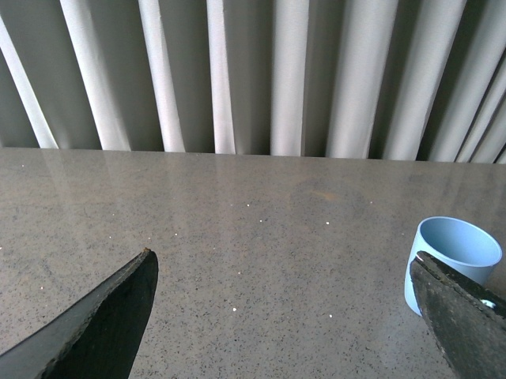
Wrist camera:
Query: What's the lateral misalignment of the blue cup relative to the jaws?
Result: 22.7 centimetres right
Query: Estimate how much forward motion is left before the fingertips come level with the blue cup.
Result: 20.6 centimetres
